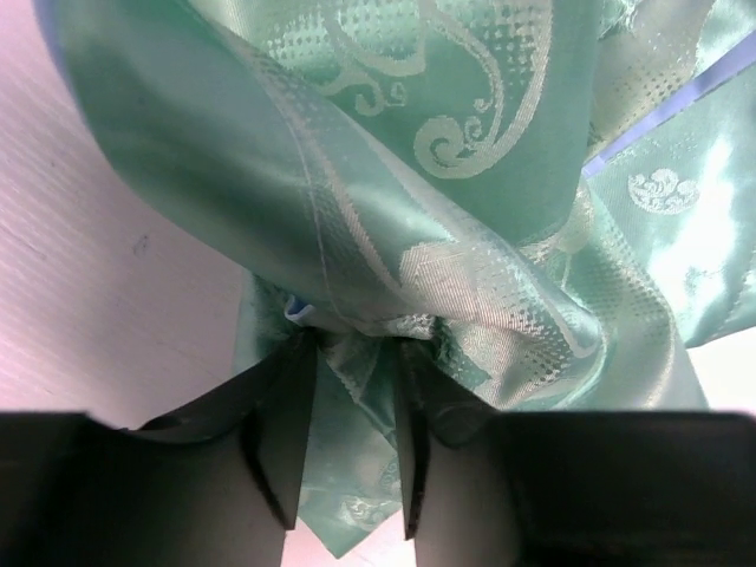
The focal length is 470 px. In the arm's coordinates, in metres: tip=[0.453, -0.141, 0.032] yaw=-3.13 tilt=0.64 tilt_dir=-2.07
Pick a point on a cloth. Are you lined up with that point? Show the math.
Cloth: at (382, 154)
Going straight down, the gripper lands at: (352, 340)
Offset right in the image ≈ -0.008 m (as if seen from straight overhead; perspective puts the point's pixel right of the landing spot)
Offset up in the image ≈ 0.060 m
Image right, in the arm's axes = (cos(yaw), sin(yaw)) = (cos(-3.13), sin(-3.13)) = (-1.000, -0.012)
Image up, in the arm's axes = (-sin(yaw), cos(yaw)) = (0.012, -1.000)
Move = offset right * image right + offset up * image up = -0.008 * (-1.000, -0.012) + 0.060 * (0.012, -1.000) = (0.009, -0.060) m
Goal = tip + move = (0.453, -0.141) + (0.009, -0.060) = (0.462, -0.201) m
Length of the move = sqrt(0.009^2 + (-0.060)^2) = 0.061 m
Lined up (within 0.02 m)? 0.061 >= 0.02, so no
